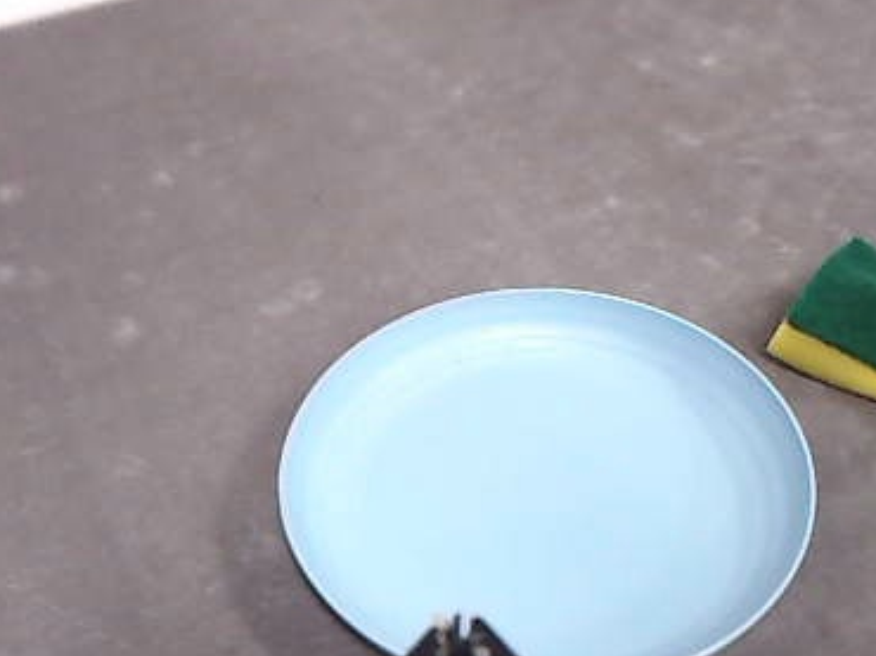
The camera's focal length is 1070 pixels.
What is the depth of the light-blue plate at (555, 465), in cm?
40.5
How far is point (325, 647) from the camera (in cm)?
38.0
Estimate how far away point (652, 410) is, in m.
0.448
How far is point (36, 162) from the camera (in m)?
0.592
